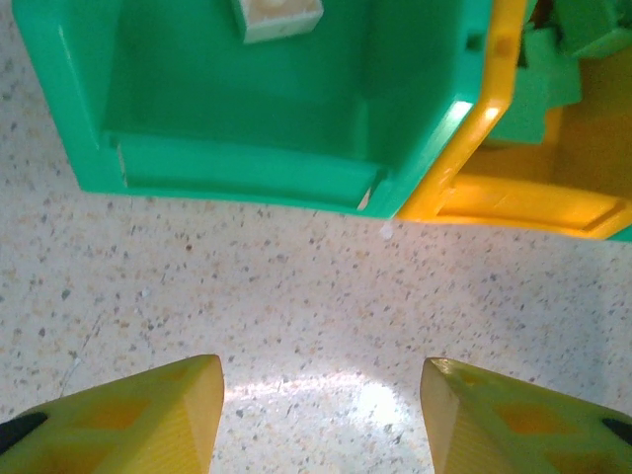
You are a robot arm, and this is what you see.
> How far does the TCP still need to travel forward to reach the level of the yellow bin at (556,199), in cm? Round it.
9 cm.
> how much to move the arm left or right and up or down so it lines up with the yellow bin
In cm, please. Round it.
Right by 10 cm, up by 1 cm.
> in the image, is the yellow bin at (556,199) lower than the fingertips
No.
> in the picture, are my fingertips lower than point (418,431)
No.
